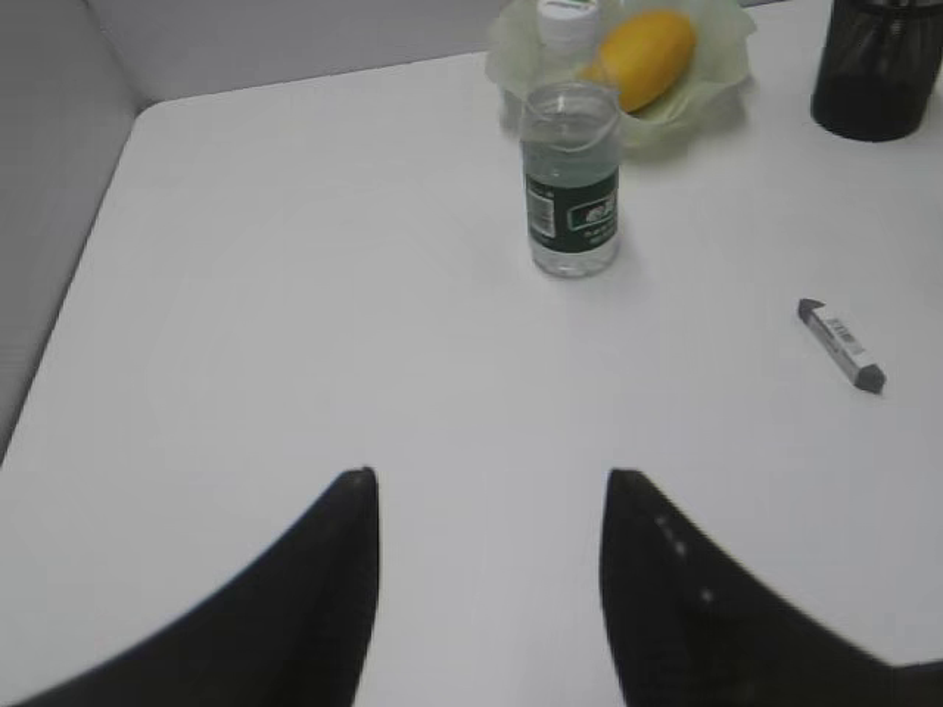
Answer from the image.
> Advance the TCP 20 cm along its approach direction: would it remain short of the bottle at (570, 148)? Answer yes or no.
Yes
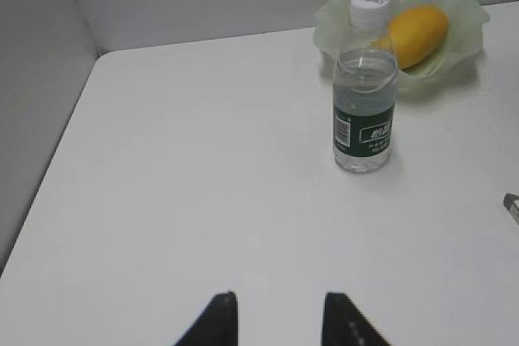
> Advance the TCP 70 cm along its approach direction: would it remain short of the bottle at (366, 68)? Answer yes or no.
No
